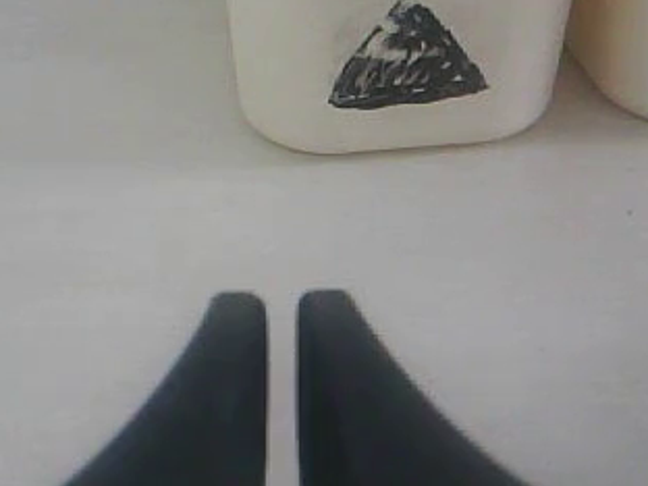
distance from camera to pixel column 349, row 374?
A: 9 centimetres
B: 6 centimetres
Answer: A
distance from camera to pixel column 23, row 154?
A: 49 centimetres
B: 75 centimetres
Answer: A
distance from camera to pixel column 198, row 217?
A: 25 centimetres
B: 45 centimetres
Answer: B
